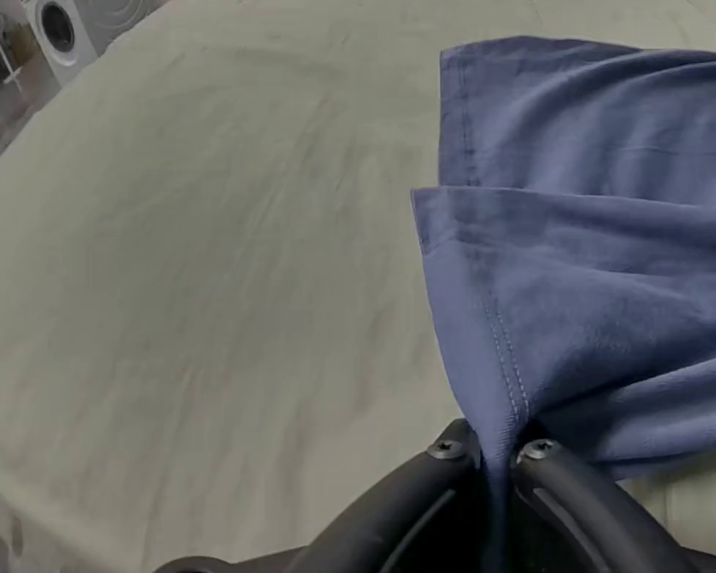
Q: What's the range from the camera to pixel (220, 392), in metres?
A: Approximately 0.196 m.
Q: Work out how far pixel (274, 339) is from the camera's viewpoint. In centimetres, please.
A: Approximately 20.3 cm.
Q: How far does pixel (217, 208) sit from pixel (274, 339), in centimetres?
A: Approximately 11.6 cm.
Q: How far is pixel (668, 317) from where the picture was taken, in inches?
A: Approximately 4.6 in.
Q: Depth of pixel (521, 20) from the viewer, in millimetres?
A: Approximately 335 mm.
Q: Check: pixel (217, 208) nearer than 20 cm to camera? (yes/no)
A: No.
